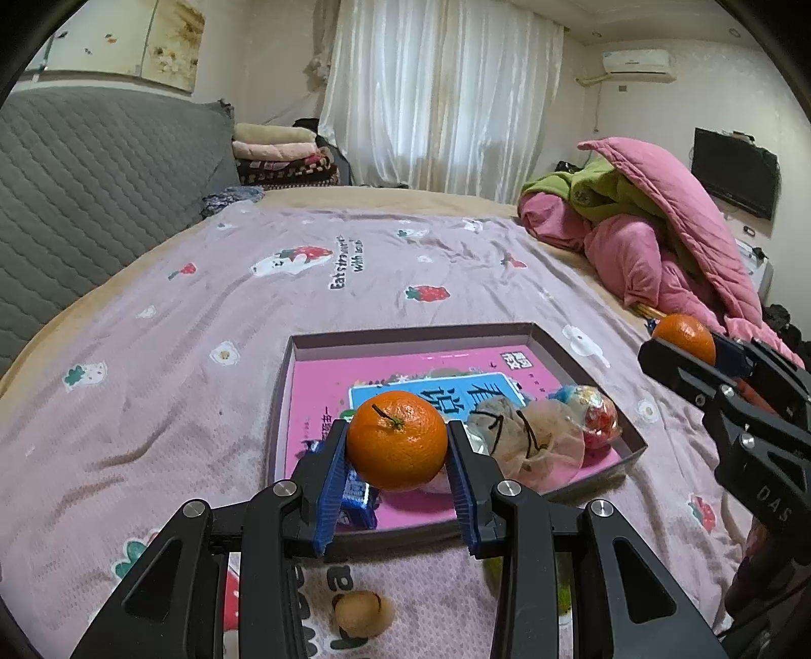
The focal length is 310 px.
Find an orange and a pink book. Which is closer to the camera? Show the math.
Orange: pixel (398, 446), depth ≈ 9.8 cm
Pink book: pixel (324, 390), depth ≈ 30.1 cm
Comparison: 9.8 < 30.1
Closer to the camera: orange
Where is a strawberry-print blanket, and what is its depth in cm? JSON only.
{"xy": [202, 355], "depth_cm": 30.6}
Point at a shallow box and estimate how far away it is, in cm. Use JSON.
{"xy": [405, 334], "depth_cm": 35.7}
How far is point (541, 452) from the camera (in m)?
0.20
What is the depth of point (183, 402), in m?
0.25
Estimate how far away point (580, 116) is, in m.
2.20
